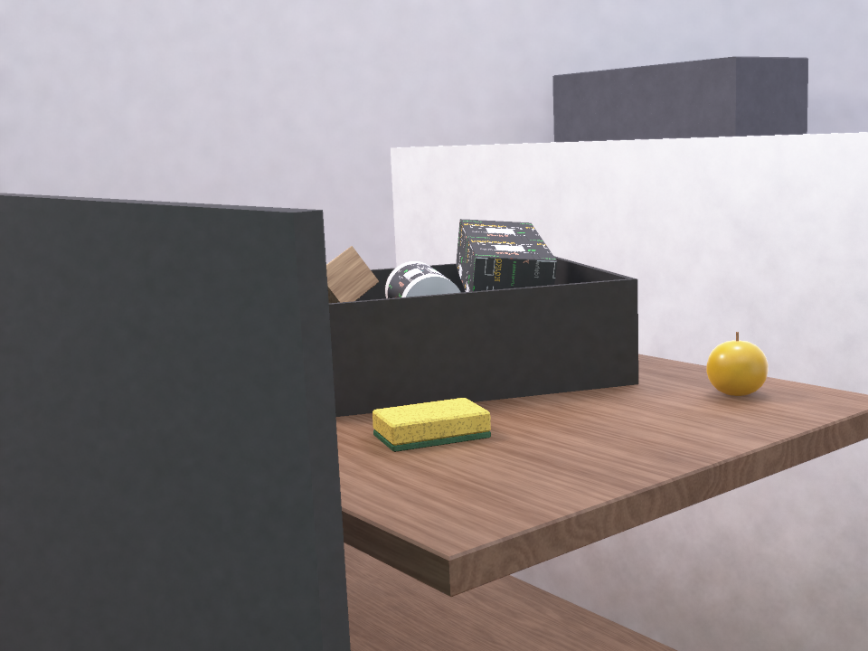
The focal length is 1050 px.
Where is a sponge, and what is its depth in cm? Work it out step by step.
Pixel: (430, 424)
Edges: (373, 432), (489, 416)
Span in pixels = sqrt((489 - 373)**2 + (432 - 416)**2) = 117 px
Physical span ~ 11.2 cm
Depth = focal length * physical span / span in pixels = 1050 * 11.2 / 117 = 100.5 cm
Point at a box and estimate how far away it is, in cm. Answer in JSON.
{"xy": [503, 256], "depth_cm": 117.4}
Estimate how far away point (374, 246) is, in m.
4.362
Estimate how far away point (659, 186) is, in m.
1.714
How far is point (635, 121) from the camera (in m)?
3.596
